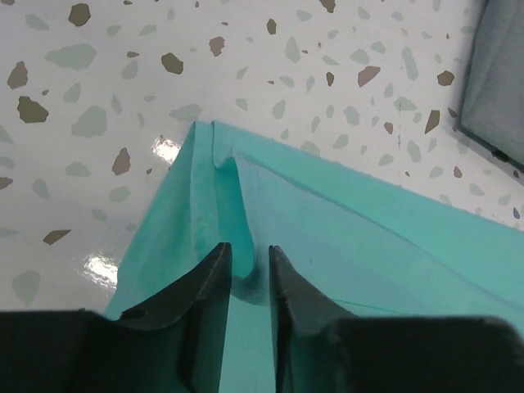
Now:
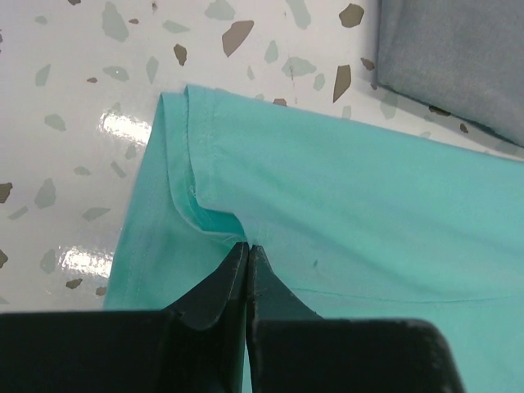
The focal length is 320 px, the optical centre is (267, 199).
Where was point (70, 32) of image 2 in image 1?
[264, 50]
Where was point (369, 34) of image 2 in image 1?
[456, 93]
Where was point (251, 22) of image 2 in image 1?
[379, 68]
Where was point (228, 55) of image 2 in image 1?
[360, 86]
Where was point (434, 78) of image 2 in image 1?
[503, 129]
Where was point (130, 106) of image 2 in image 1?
[291, 105]
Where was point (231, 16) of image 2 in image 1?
[366, 62]
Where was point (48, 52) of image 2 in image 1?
[248, 59]
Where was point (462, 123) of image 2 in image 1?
[515, 170]
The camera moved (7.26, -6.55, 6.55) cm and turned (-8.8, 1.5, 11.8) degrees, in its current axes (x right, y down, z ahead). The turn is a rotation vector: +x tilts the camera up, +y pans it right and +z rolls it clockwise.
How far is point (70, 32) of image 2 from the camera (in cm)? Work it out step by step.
Match in image 1: (264, 50)
Lens distortion: small
Without the rotation = (264, 50) rotated by (8.8, -1.5, -11.8) degrees = (216, -10)
Disparity in x = 216 - 70 = 146 px
Pixels from centre = 216 - 267 = -51 px
Depth = (focal length * move right - pixels from centre * move ahead) / disparity = (320 * 7.26 - (-51) * 6.55) / 146 = (2323.2 - (-334.05)) / 146 = 2657.25 / 146 = 18.2 cm
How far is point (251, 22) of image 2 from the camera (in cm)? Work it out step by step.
Match in image 1: (379, 68)
Lens distortion: small
Without the rotation = (379, 68) rotated by (8.8, -1.5, -11.8) degrees = (342, -14)
Disparity in x = 342 - 251 = 91 px
Pixels from centre = 342 - 267 = 75 px
Depth = (focal length * move right - pixels from centre * move ahead) / disparity = (320 * 7.26 - 75 * 6.55) / 91 = (2323.2 - 491.25) / 91 = 1831.95 / 91 = 20.1 cm
